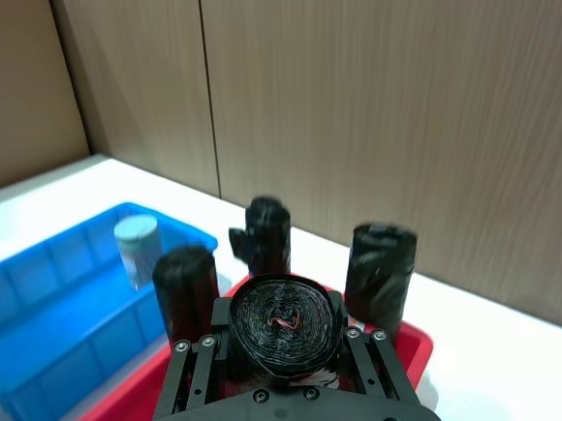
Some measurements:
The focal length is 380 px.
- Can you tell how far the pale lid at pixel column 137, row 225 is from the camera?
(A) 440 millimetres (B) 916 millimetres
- A
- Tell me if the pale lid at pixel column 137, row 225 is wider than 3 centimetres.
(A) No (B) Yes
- B
